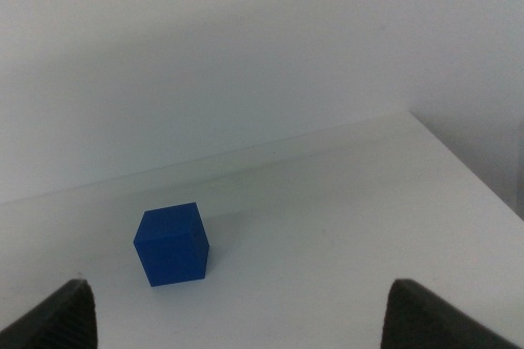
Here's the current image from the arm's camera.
Tell me the width of the blue block in the real world. Reply in plain English.
About 65 millimeters, judging by the image.
